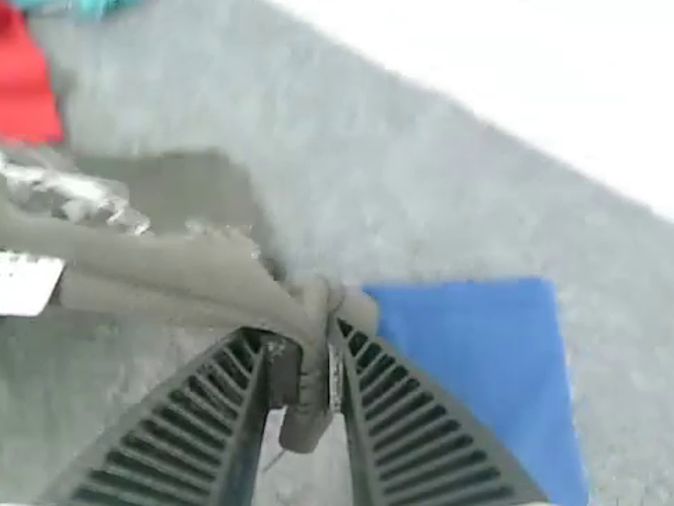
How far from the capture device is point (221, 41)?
47.8 cm

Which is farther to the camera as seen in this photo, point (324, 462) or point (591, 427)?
point (591, 427)

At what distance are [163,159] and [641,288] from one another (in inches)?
15.77

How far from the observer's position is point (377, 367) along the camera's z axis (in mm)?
115

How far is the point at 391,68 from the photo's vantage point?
1.736 feet

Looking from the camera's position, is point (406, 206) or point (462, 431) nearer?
point (462, 431)

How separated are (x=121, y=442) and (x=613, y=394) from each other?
0.458 metres

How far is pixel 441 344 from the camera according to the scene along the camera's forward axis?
42.2cm

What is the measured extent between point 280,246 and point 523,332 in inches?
7.30

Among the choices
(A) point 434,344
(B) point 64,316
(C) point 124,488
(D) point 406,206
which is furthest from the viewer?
(D) point 406,206

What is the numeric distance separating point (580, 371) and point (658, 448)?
0.079 m

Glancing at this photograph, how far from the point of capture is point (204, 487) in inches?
3.41

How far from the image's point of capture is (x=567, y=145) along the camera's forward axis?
0.551m

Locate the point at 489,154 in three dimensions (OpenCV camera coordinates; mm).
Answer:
(131, -84, 530)

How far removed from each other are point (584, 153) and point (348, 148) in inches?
8.88

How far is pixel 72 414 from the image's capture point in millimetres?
346

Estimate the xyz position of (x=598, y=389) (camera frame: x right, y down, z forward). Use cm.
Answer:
(19.5, 10.2, 47.0)

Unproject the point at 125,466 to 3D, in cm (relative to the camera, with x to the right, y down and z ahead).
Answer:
(-2.9, 2.9, 8.9)

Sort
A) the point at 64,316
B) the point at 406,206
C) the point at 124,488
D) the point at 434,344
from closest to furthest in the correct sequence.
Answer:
the point at 124,488 < the point at 64,316 < the point at 434,344 < the point at 406,206

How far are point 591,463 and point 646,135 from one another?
270 mm

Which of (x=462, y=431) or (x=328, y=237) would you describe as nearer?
(x=462, y=431)

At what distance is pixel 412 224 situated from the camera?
471mm

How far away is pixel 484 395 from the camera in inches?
16.38
